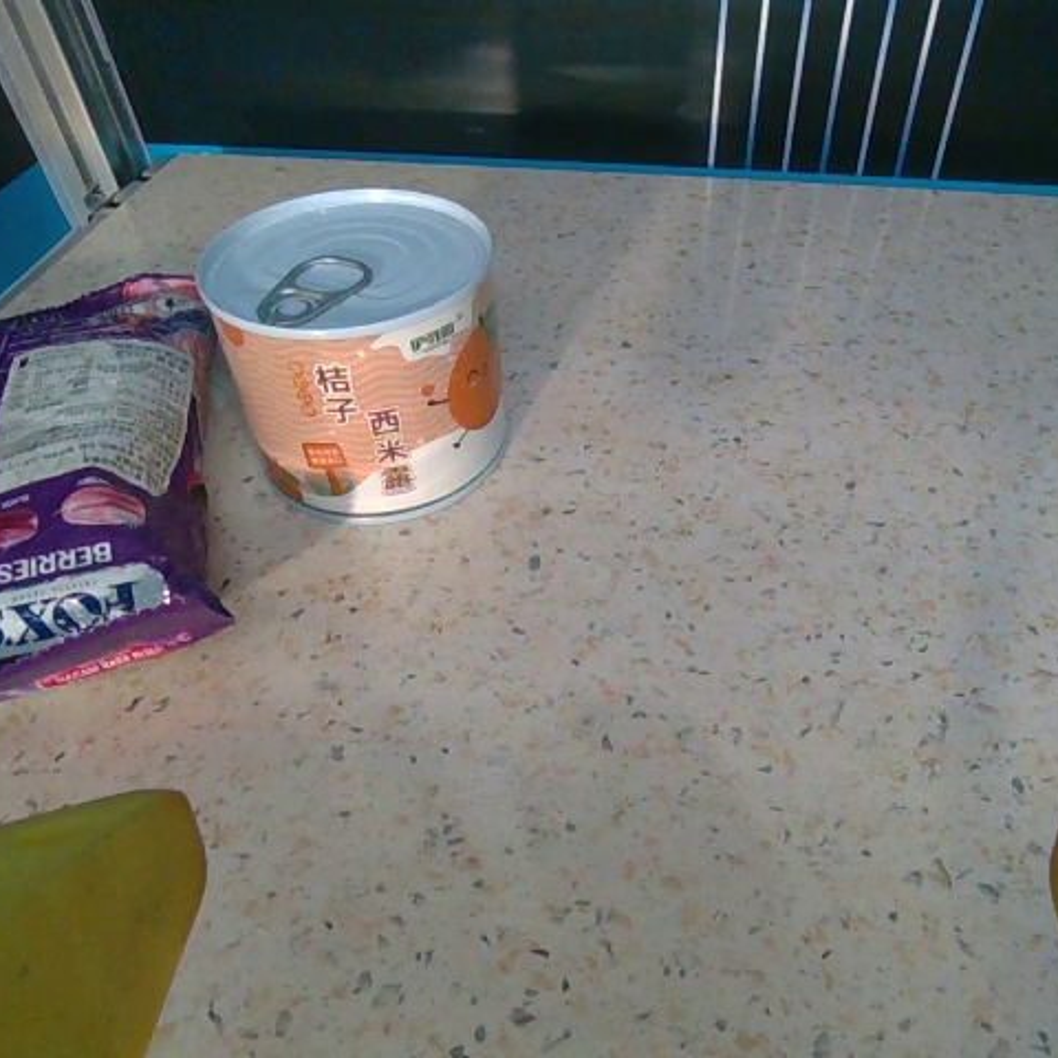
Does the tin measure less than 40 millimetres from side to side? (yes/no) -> No.
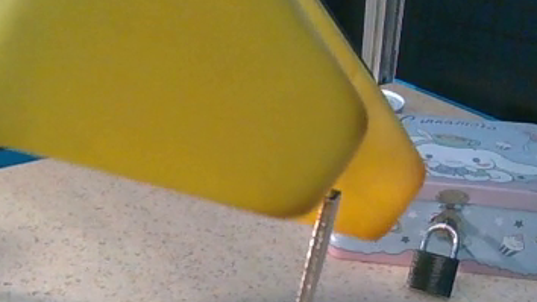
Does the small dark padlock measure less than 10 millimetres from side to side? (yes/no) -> No.
